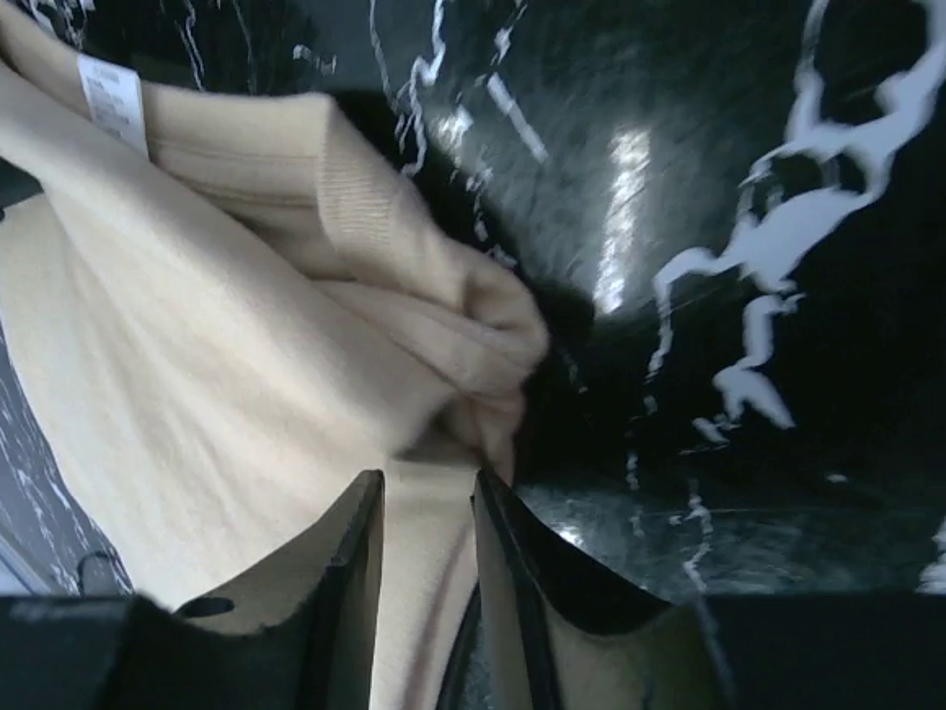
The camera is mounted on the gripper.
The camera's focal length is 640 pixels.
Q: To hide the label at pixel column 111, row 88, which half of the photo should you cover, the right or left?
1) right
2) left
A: 2) left
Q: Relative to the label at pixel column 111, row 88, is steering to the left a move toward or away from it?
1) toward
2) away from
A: 1) toward
